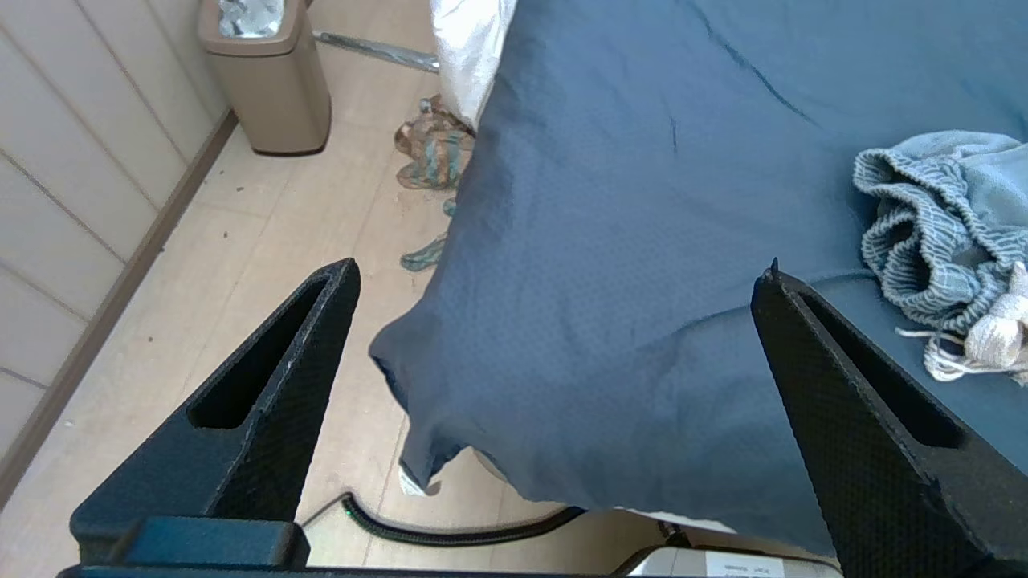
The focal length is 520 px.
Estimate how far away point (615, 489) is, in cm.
42.3
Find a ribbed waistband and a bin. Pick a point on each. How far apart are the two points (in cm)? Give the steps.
Ribbed waistband: at (923, 217), depth ≈ 39.4 cm
Bin: at (270, 79), depth ≈ 102.3 cm
Offset in the image plane ≈ 87.7 cm
Depth offset = 102.3 − 39.4 = 62.9 cm
Distance = √(offset in the image plane² + depth offset²) = √(87.7² + 62.9²) = 107.9 cm
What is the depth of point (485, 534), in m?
0.90
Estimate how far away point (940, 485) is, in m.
0.07
